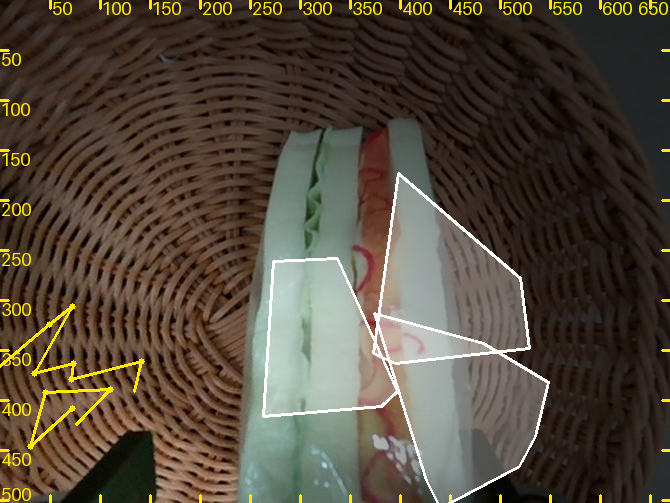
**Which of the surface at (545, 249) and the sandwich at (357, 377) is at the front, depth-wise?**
The sandwich at (357, 377).

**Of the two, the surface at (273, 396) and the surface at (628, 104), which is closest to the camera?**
The surface at (273, 396).

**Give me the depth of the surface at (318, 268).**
5.8 in.

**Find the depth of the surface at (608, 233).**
6.7 in.

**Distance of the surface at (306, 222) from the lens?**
6.2 in.

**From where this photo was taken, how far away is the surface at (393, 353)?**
5.0 in.

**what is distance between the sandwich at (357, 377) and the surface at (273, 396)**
0.8 in.

